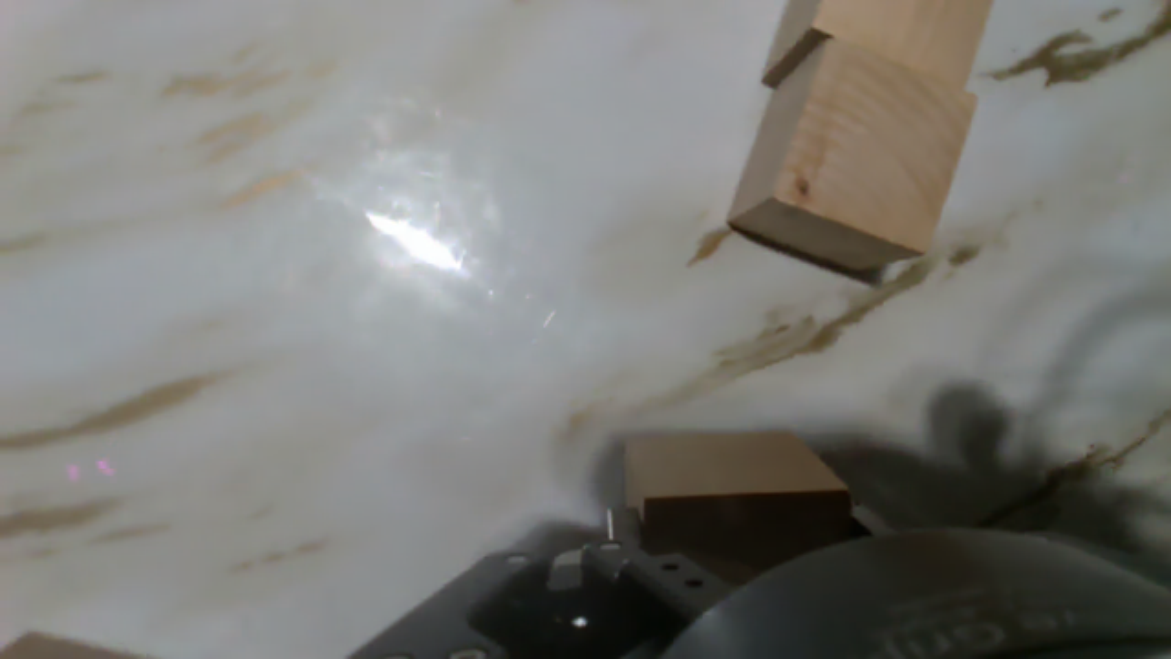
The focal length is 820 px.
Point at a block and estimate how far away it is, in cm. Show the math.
Position in the image: (851, 165)
Edges: (817, 259), (890, 62)
Size in the image = sqrt((890 - 817)^2 + (259 - 62)^2) = 210 px
Actual size: about 6.5 cm
Depth = focal length * actual size / size in the image = 820 * 6.5 / 210 = 25.4 cm
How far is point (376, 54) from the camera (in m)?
0.27
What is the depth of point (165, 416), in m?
0.26
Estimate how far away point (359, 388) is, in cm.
26.6
